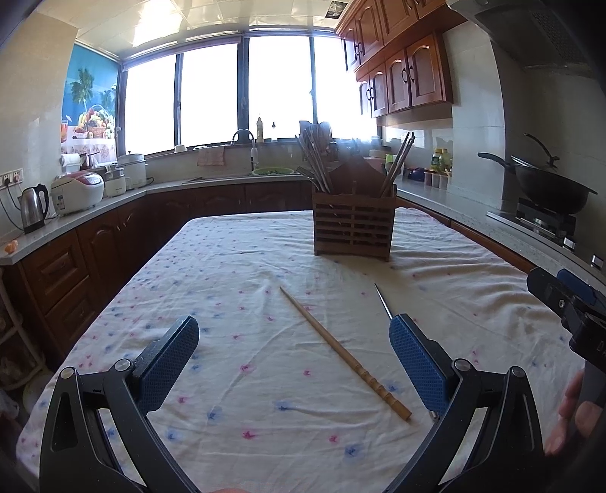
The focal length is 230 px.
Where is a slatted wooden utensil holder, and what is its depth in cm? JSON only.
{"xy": [350, 225], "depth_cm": 39.8}
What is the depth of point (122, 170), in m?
1.281
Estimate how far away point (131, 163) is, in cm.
145.5
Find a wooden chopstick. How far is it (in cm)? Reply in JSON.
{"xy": [400, 410], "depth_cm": 13.9}
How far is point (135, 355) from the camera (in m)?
0.191
